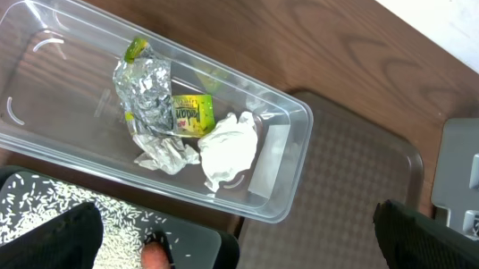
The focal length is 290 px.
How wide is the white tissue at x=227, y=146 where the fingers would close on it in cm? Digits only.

8.7

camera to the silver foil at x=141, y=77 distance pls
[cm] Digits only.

27.4

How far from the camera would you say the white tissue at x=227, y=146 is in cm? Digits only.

35.2

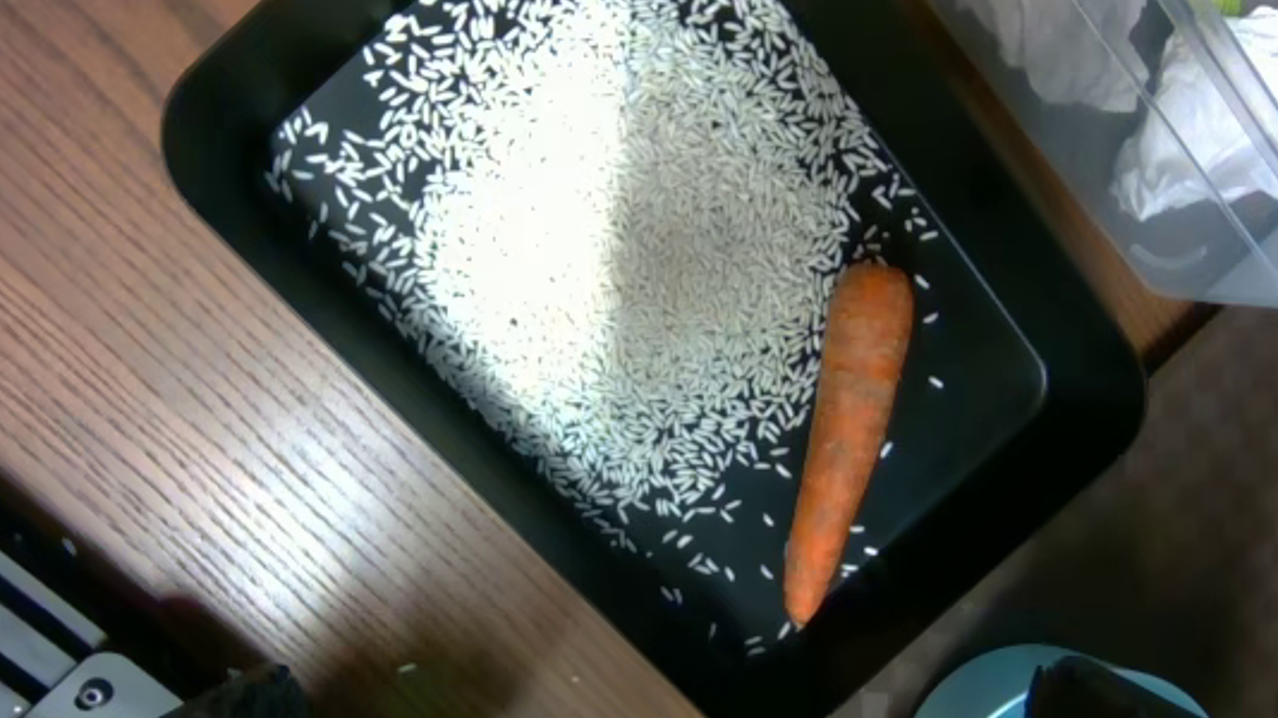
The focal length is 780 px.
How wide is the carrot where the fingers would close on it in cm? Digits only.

2.3

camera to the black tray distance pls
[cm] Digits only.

29.5

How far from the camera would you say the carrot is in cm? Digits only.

25.2

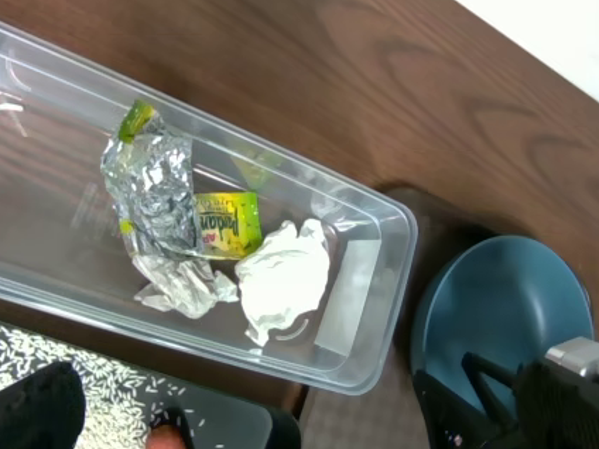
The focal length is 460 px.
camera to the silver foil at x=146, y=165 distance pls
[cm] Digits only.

27.4

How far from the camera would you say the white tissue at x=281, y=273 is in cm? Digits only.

35.2

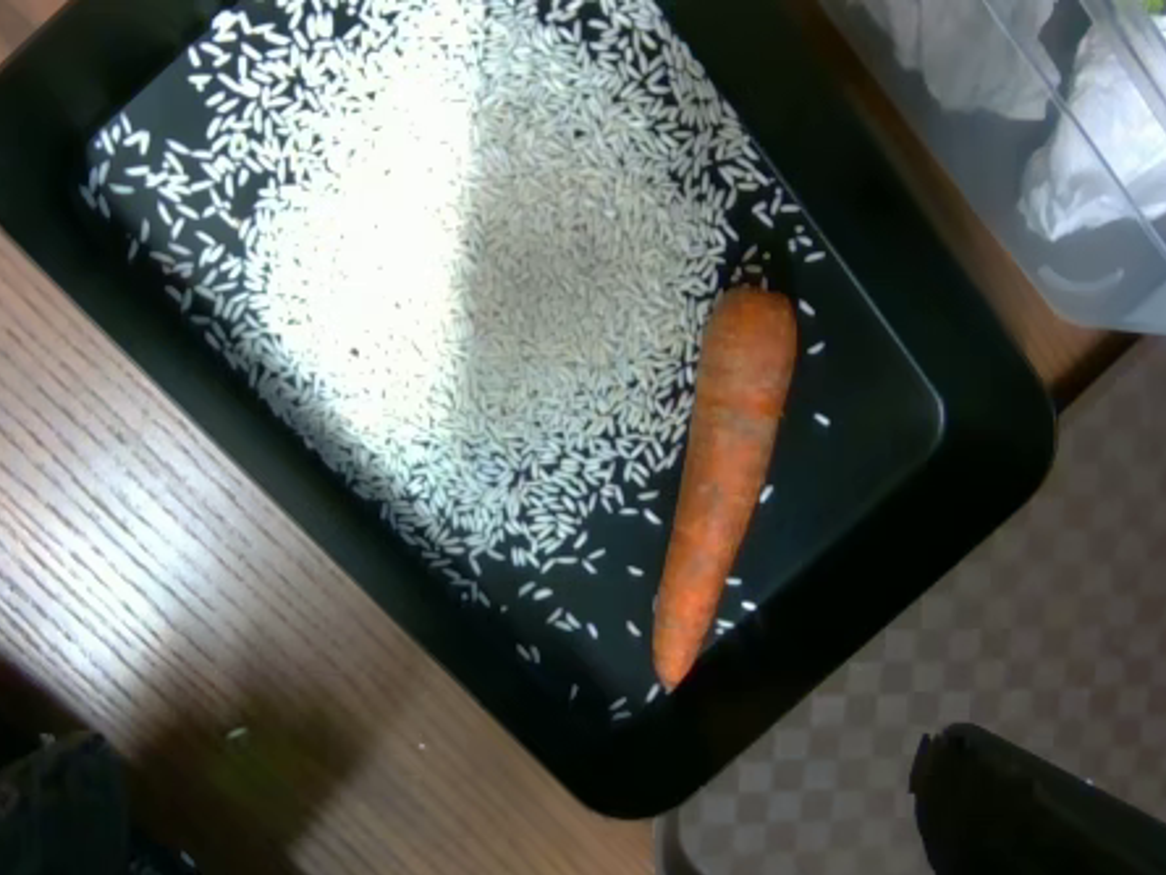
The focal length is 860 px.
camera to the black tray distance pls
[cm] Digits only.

29.2

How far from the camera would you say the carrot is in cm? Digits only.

24.9

